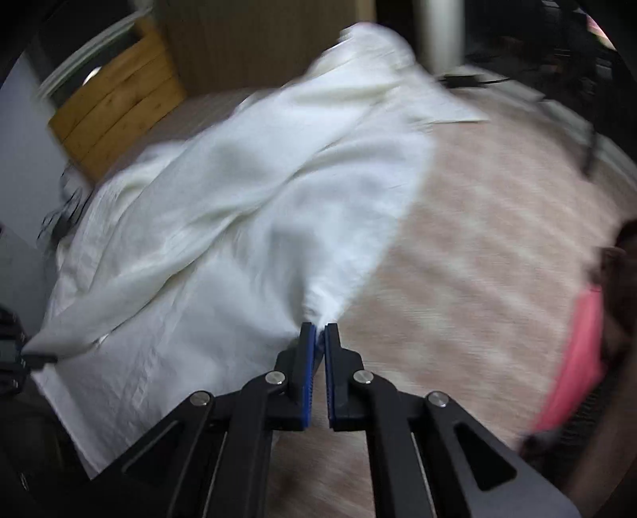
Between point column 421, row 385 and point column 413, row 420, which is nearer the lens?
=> point column 413, row 420
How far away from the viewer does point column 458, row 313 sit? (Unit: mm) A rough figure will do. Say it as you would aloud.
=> one hundred forty-seven millimetres
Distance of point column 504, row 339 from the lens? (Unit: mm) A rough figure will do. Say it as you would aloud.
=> one hundred twenty-eight millimetres
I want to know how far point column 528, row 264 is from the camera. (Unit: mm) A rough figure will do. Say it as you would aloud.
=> one hundred forty-six millimetres
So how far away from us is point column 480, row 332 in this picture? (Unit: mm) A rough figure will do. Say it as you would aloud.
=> one hundred thirty-six millimetres
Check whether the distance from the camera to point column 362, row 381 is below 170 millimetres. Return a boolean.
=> true
